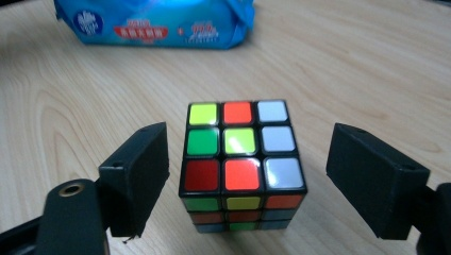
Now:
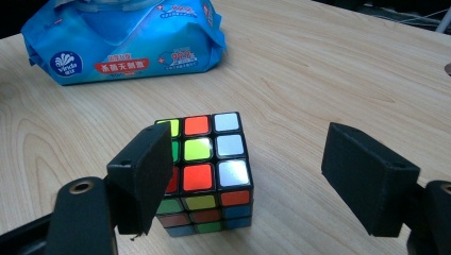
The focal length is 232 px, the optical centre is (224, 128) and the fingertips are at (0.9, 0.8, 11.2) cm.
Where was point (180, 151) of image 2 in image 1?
[219, 141]
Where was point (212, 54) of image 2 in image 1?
[235, 31]
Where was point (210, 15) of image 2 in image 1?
out of view
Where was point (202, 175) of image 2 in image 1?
[247, 172]
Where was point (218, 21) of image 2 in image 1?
out of view
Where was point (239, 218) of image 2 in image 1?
[278, 220]
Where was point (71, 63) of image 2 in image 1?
[93, 22]
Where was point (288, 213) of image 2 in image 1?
[327, 215]
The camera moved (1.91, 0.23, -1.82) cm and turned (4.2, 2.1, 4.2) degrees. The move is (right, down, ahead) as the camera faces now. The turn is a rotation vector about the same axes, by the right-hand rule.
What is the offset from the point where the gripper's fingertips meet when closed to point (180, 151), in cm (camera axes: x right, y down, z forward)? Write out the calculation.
In image 1: (219, 141)
Lens distortion: small
Corrected for the turn = (219, 141) rotated by (-4.2, -2.1, -4.2) degrees = (212, 159)
Disparity in x = 212 − 180 = 32 px
Pixels from centre = 212 − 224 = -12 px
Depth = (focal length × move right − pixels from centre × move ahead) / disparity = (232 × 1.91 − (-12) × (-1.82)) / 32 = (443.12 − 21.84) / 32 = 421.28 / 32 = 13.2 cm
Right of the camera = (x − centre x) × depth / focal length = (180 − 224) × 13.2 / 232 = -2.5 cm
Down from the camera = (y − centre y) × depth / focal length = (151 − 128) × 13.2 / 232 = 1.3 cm
Offset = (right, down, depth) − fingertips = (-2.5, 1.3, 13.2) − (0.9, 0.8, 11.2) = (-3.4, 0.5, 2.0) cm
Is that point where the fingertips would close? no
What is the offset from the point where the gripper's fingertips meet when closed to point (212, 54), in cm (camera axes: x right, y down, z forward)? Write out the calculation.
In image 1: (235, 31)
Lens distortion: small
Corrected for the turn = (235, 31) rotated by (-4.2, -2.1, -4.2) degrees = (220, 50)
Disparity in x = 220 − 212 = 8 px, too small to triangulate
Estimated depth ≈ 26.9 cm
Right of the camera = (x − centre x) × depth / focal length = (212 − 224) × 26.9 / 232 = -1.4 cm
Down from the camera = (y − centre y) × depth / focal length = (54 − 128) × 26.9 / 232 = -8.6 cm
Offset = (right, down, depth) − fingertips = (-1.4, -8.6, 26.9) − (0.9, 0.8, 11.2) = (-2.3, -9.4, 15.7) cm
Is that point where the fingertips would close? no
